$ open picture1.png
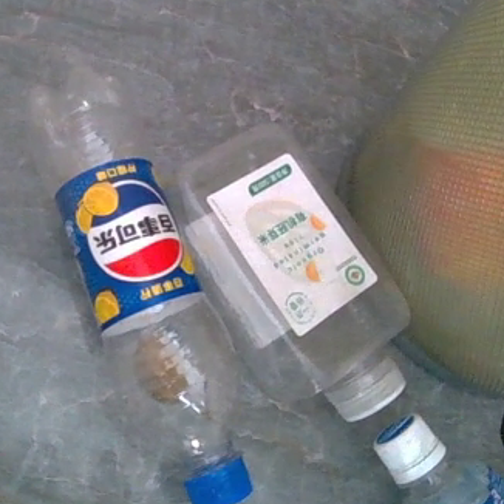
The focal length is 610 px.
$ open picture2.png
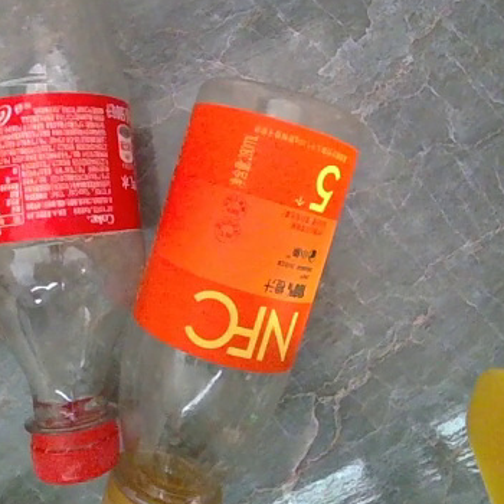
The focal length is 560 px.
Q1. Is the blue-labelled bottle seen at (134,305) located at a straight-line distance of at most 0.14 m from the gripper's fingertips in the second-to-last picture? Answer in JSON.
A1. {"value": false}

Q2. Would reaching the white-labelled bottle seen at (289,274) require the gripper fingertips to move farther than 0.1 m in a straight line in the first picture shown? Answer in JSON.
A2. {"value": true}

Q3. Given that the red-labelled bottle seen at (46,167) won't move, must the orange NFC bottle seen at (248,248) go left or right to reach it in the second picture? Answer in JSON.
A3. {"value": "left"}

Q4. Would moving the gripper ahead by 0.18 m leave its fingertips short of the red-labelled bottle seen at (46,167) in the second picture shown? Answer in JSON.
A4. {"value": false}

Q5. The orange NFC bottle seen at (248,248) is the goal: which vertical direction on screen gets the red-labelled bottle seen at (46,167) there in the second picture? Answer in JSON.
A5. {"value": "down"}

